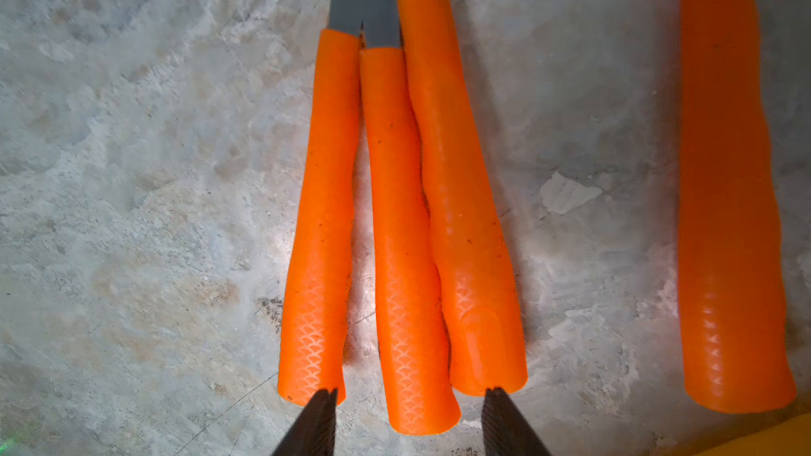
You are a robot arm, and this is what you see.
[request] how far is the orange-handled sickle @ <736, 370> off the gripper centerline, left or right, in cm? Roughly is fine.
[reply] 11 centimetres to the right
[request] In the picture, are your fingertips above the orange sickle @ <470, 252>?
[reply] no
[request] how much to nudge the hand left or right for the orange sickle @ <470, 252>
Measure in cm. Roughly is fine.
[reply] 2 centimetres to the right
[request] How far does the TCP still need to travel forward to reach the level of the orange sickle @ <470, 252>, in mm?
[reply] 38 millimetres
